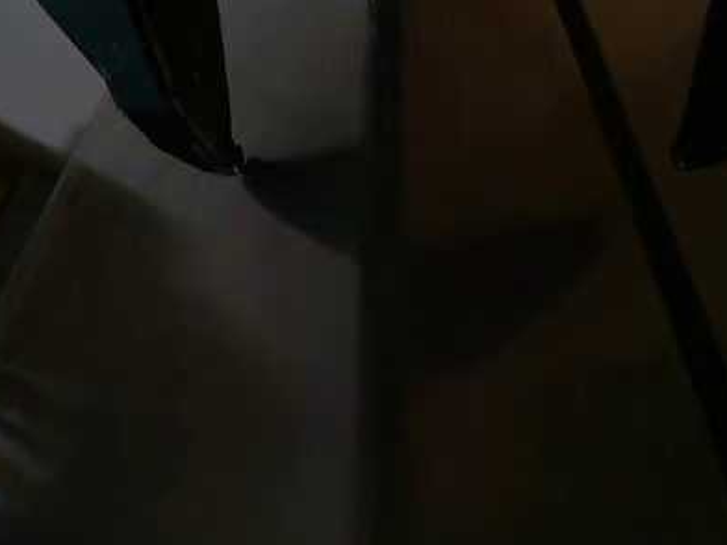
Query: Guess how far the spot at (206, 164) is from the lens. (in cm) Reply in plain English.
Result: I'd say 9cm.
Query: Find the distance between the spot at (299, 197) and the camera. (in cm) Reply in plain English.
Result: That's 10cm.
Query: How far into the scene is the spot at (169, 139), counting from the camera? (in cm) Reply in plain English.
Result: The spot at (169, 139) sits about 9cm away.
